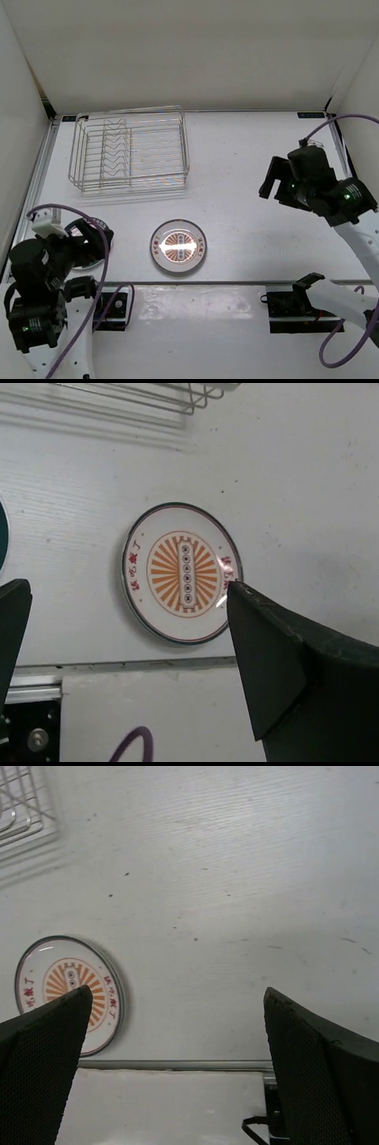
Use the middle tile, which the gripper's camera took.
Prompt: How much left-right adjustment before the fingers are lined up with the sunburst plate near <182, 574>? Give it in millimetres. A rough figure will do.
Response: Right: 61 mm.

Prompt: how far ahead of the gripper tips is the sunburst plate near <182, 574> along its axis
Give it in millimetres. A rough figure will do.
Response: 189 mm.

